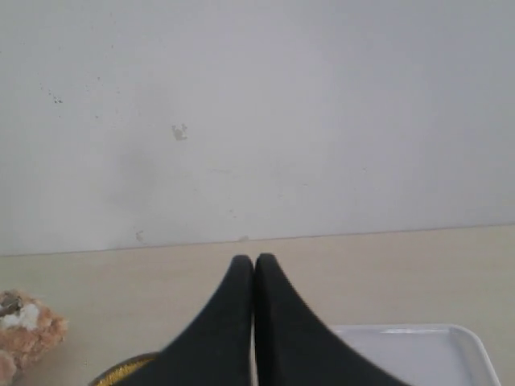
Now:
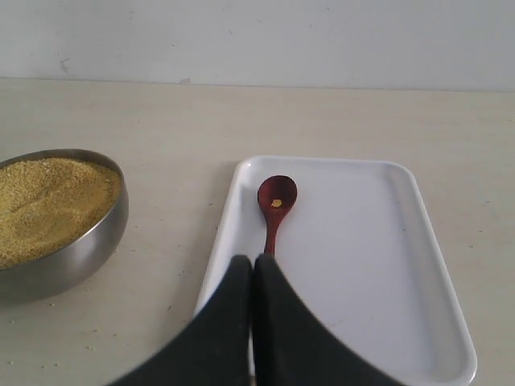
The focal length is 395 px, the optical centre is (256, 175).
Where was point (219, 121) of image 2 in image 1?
hidden
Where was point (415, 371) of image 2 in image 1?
out of view
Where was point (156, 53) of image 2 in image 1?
[216, 218]
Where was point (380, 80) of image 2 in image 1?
[426, 220]
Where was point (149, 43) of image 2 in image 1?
[210, 211]
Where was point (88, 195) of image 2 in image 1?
out of view
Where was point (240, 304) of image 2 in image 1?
on the gripper
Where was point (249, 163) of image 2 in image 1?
hidden
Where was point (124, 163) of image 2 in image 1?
hidden
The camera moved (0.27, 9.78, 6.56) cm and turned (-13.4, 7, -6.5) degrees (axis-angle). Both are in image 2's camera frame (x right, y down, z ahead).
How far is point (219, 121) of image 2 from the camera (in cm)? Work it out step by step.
In image 1: hidden, so can't triangulate
Depth by eye ≈ 58.0 cm
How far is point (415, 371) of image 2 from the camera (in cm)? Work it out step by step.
In image 1: out of view, so can't triangulate
Depth by eye ≈ 27.5 cm
